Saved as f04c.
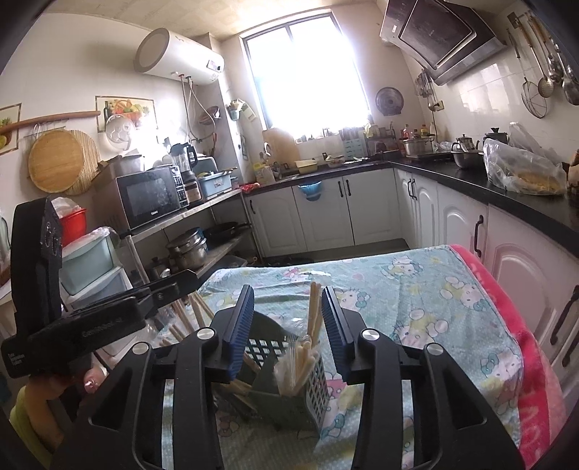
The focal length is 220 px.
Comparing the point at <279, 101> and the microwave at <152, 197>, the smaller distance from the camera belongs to the microwave at <152, 197>.
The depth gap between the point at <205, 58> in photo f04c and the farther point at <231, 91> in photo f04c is 64 centimeters.
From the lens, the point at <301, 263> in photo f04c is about 189 centimeters away.
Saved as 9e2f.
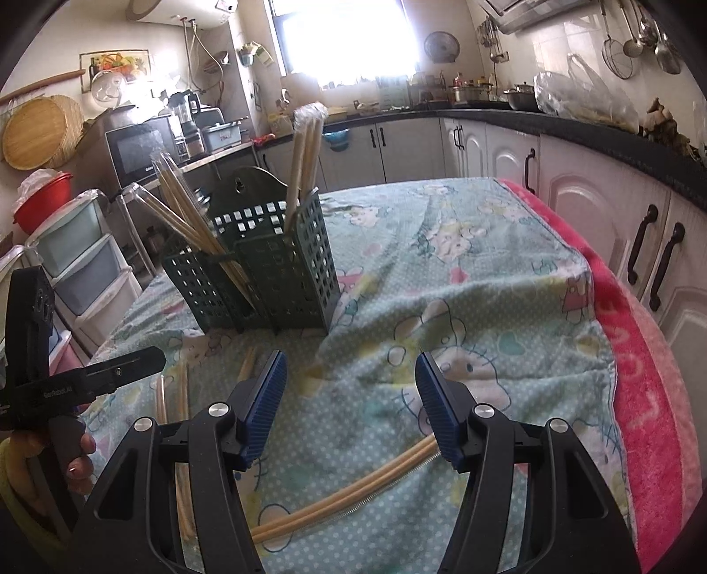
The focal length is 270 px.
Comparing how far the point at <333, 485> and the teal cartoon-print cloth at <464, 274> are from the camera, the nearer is the point at <333, 485>.
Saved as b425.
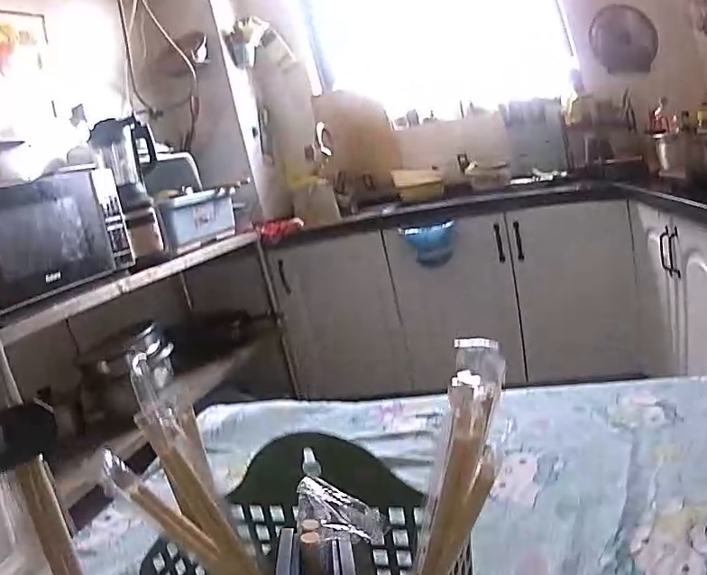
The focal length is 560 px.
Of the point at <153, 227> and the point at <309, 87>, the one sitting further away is the point at <309, 87>.
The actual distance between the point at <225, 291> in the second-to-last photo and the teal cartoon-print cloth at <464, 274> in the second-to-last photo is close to 26 centimeters.
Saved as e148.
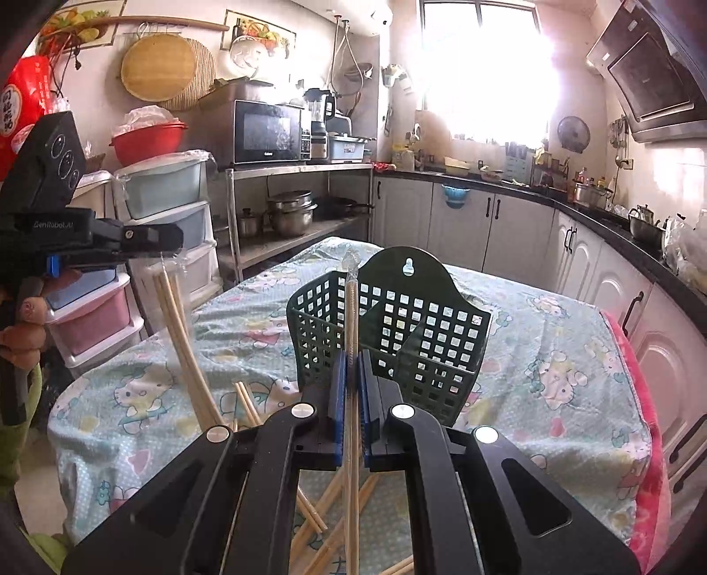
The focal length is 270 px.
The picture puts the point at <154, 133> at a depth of 57 centimeters.
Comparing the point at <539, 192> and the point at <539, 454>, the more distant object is the point at <539, 192>.
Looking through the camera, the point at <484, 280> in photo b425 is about 179 centimeters away.
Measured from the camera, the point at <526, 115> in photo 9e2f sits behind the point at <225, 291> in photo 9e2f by 16 centimeters.
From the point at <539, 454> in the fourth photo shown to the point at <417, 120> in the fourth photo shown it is 239 centimeters.
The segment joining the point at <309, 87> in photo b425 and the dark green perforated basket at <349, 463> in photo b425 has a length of 231 centimeters.
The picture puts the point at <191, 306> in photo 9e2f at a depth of 28 centimeters.
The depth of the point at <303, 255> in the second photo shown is 21 centimeters.
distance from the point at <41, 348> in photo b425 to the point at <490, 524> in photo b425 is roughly 138 centimeters
